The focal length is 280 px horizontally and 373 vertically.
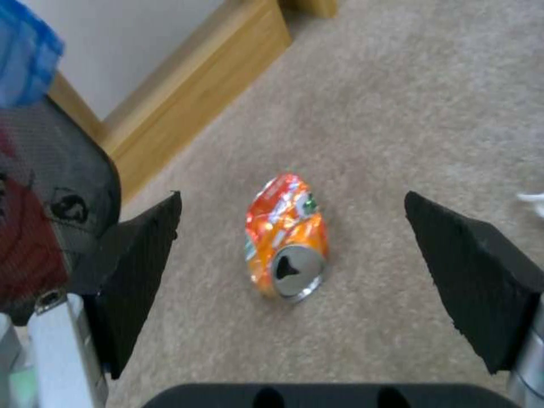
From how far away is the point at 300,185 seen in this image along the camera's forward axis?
0.933 ft

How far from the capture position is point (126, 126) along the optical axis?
682 mm

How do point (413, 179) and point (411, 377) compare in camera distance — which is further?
point (413, 179)

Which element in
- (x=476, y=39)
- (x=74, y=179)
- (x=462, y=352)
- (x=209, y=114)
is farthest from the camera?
(x=209, y=114)

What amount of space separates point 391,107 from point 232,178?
253 mm

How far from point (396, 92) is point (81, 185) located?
36.3 cm

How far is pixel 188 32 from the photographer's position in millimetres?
1148

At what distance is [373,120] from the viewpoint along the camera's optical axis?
351 mm

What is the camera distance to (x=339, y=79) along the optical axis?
447 millimetres

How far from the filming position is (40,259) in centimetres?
21.4

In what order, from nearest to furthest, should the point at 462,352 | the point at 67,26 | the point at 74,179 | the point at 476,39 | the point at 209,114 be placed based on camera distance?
the point at 462,352 → the point at 74,179 → the point at 476,39 → the point at 209,114 → the point at 67,26

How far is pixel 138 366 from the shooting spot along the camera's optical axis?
349 mm

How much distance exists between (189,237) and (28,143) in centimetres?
24.8

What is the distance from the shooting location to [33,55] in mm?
209

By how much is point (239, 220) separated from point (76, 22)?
1.06m

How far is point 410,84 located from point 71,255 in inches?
15.64

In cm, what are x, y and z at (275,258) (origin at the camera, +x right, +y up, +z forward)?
(0.2, -3.7, 23.7)

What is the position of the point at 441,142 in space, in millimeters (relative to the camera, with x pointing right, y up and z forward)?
(173, 45, 279)

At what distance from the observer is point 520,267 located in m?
0.07

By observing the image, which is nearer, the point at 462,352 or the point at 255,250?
the point at 462,352

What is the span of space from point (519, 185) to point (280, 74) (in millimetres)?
449

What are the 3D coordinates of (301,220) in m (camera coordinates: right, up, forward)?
(0.027, -0.014, 0.257)
